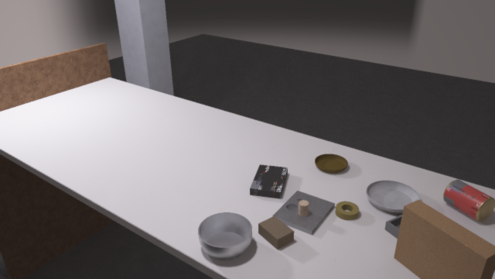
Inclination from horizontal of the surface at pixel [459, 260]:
90 degrees
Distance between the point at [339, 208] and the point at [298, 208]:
0.116 metres
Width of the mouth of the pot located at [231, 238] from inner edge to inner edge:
0.128 metres
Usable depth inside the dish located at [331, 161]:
0.015 metres
